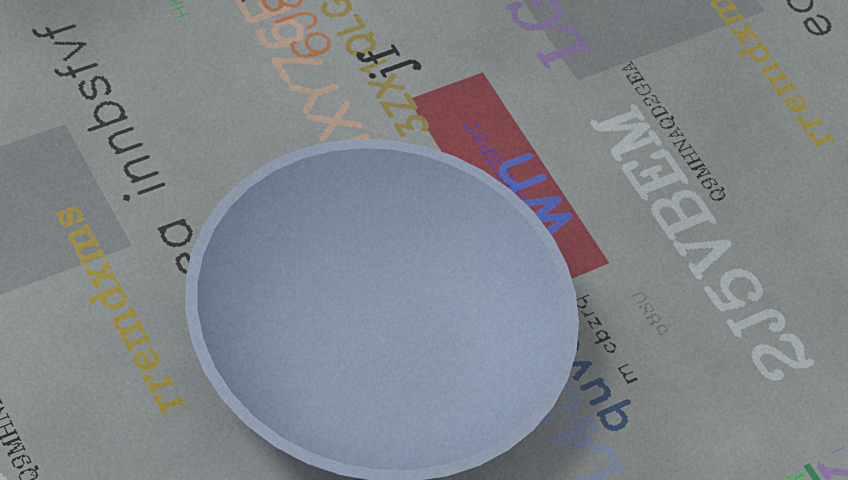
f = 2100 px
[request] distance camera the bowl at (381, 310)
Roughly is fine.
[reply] 55 centimeters
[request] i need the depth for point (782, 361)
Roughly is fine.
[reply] 56 centimeters
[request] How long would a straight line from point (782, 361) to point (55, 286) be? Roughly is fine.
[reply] 19 centimeters
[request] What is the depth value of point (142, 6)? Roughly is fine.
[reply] 59 centimeters
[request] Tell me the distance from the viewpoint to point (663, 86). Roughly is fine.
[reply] 60 centimeters
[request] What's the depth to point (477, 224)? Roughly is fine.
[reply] 55 centimeters
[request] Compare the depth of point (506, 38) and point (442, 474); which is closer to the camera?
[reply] point (442, 474)
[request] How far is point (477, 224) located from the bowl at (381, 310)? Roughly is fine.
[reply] 3 centimeters
